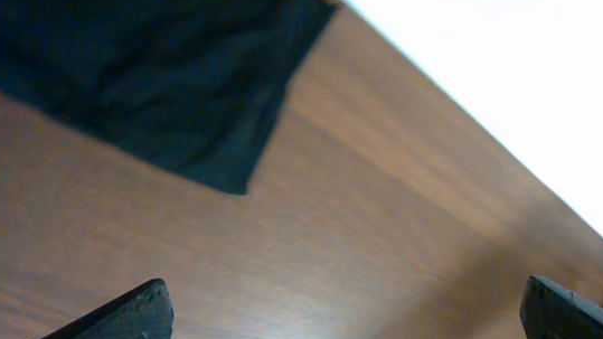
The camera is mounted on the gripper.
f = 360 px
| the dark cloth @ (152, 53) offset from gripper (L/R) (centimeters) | left 16.7 |
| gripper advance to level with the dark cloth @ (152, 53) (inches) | 9.7 |
